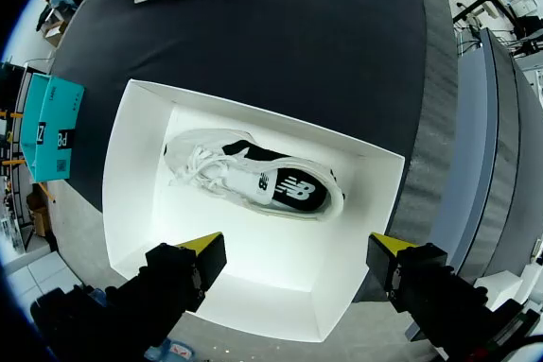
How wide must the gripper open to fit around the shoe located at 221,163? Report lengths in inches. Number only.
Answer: 3.3
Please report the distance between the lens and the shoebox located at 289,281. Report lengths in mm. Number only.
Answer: 349
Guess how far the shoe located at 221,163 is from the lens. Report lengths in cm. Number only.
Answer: 25.7
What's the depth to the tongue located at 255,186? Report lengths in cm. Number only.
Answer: 25.8
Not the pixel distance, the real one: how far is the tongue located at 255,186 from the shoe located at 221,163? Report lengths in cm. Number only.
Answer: 5.7
